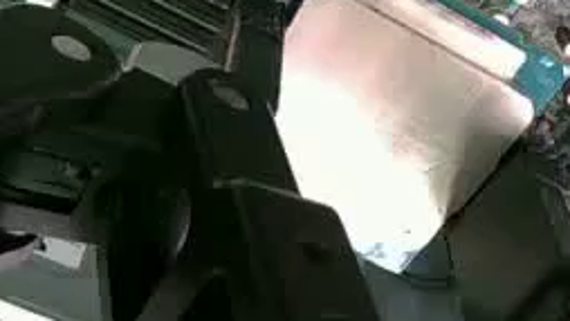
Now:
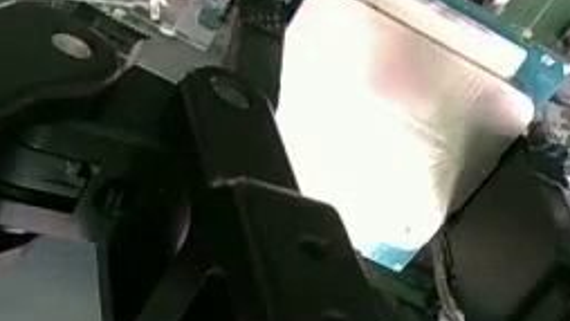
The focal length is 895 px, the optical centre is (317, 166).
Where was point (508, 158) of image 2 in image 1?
on the gripper
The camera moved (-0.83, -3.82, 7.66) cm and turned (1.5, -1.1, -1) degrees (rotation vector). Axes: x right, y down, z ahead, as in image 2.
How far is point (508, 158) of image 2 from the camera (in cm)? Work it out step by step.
Match in image 1: it moves with the camera, so can't triangulate
Estimated depth: about 15.1 cm
